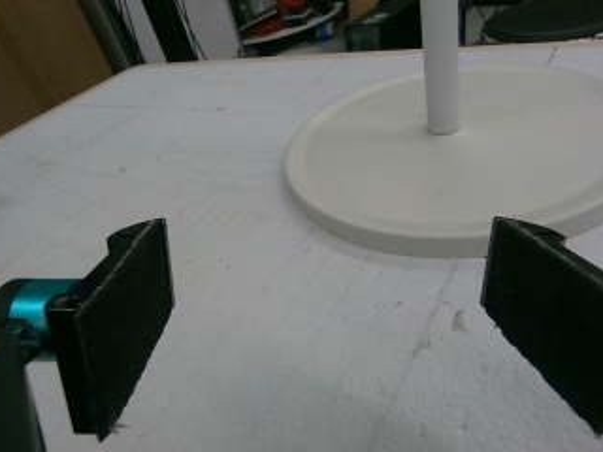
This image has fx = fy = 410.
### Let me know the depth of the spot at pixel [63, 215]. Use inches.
Looks like 13 in.

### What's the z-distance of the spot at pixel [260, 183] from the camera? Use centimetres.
Estimated at 29 cm.

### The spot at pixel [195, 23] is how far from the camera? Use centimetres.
It's 221 cm away.

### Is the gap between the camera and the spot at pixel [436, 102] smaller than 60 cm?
Yes.

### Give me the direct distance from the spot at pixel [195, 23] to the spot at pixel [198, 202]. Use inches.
Approximately 89 in.

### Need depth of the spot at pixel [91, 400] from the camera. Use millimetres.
The spot at pixel [91, 400] sits about 63 mm away.

